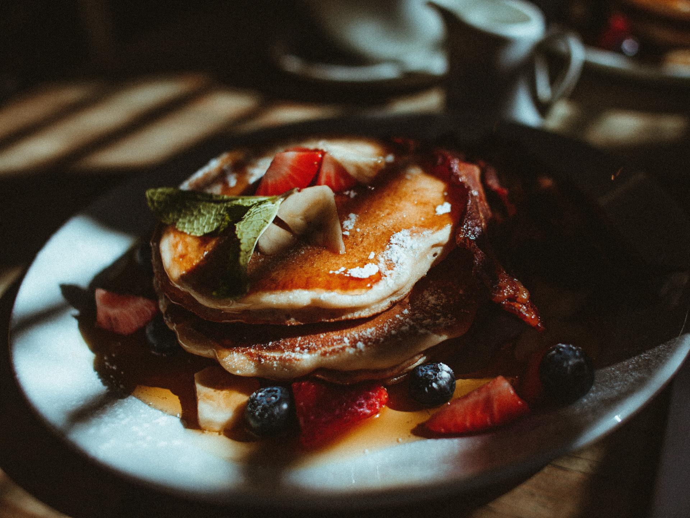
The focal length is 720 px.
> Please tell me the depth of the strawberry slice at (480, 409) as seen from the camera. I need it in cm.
About 23.1 centimetres
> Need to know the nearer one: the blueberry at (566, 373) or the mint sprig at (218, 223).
The blueberry
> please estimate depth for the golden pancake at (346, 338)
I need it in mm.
About 255 millimetres
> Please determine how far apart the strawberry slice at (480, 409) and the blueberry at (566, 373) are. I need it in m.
About 0.030 metres
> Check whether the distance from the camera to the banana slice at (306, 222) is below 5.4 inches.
No
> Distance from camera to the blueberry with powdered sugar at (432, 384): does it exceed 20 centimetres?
Yes
